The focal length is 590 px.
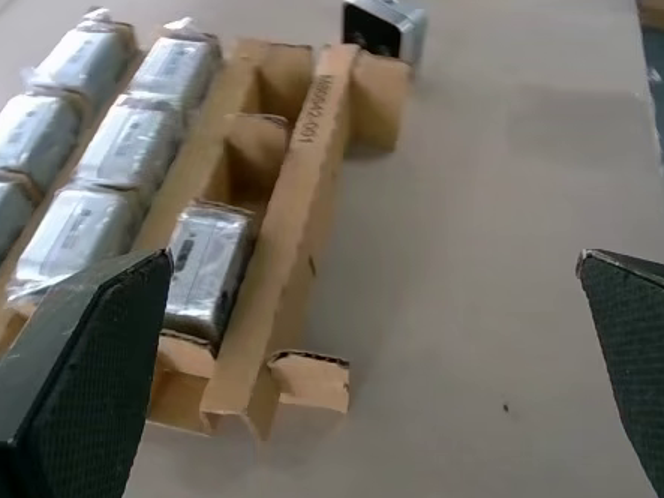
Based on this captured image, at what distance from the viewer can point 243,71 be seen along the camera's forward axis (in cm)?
26.6

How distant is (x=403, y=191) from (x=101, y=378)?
20.9cm

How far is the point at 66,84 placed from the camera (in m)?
0.25

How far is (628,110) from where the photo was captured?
0.30 meters

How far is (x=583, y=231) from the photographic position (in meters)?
0.26

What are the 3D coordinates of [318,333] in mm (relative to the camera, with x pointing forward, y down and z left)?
(225, 32, 5)

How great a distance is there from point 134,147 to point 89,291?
0.525 ft

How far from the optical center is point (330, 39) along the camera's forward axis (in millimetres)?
328

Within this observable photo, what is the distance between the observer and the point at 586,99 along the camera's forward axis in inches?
11.98

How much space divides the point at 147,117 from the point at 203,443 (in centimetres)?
12.6

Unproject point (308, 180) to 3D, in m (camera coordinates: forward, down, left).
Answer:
(0.224, -0.026, 0.009)

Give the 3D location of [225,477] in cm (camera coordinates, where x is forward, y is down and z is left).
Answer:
(19.4, 7.5, 3.5)

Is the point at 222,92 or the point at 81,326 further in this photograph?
the point at 222,92

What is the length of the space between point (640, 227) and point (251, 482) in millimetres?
192

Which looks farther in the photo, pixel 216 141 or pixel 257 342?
pixel 216 141

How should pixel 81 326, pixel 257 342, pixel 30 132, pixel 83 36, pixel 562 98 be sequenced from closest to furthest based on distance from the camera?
1. pixel 81 326
2. pixel 257 342
3. pixel 30 132
4. pixel 83 36
5. pixel 562 98

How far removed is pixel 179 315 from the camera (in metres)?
0.19

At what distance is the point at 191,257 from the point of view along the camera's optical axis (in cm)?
19.7

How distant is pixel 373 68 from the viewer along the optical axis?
0.26 m

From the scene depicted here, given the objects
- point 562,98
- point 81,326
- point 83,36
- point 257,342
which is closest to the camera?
point 81,326

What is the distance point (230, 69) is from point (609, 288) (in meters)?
0.21

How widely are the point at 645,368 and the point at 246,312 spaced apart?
0.13 meters
